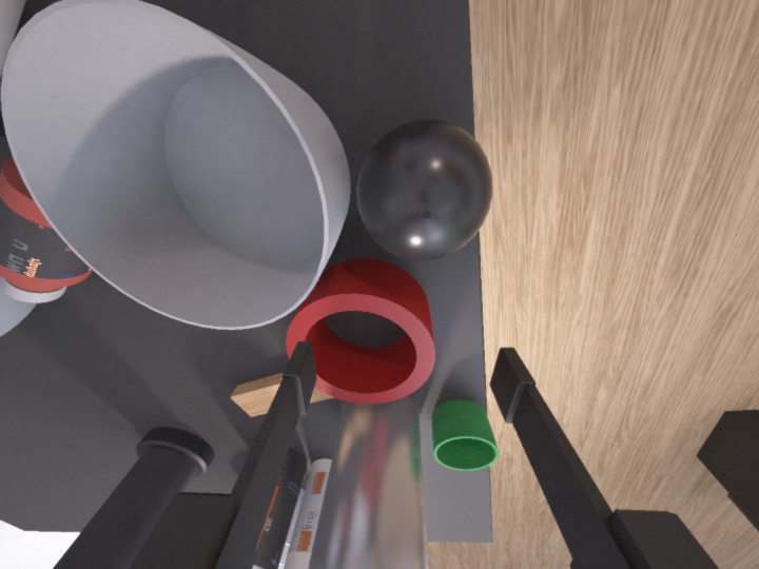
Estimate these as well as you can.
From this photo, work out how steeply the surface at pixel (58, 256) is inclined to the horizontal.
approximately 49 deg
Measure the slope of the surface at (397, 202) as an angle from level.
approximately 23 deg
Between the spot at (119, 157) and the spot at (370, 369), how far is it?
approximately 20.3 centimeters
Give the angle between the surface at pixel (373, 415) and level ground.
approximately 90 deg
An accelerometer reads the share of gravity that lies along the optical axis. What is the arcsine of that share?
approximately 59 deg
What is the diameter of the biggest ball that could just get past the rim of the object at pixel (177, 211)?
approximately 12.3 centimeters
